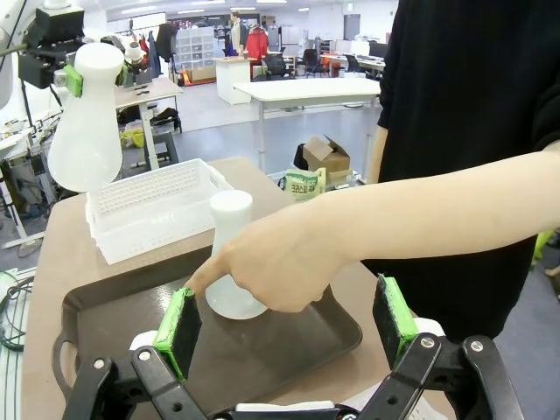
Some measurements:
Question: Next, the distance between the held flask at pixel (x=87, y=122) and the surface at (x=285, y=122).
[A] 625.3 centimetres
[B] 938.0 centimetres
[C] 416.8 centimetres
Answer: C

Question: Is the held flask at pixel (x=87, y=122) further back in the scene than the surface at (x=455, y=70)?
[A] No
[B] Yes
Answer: A

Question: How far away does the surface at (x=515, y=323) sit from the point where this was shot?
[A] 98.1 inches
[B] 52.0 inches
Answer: B

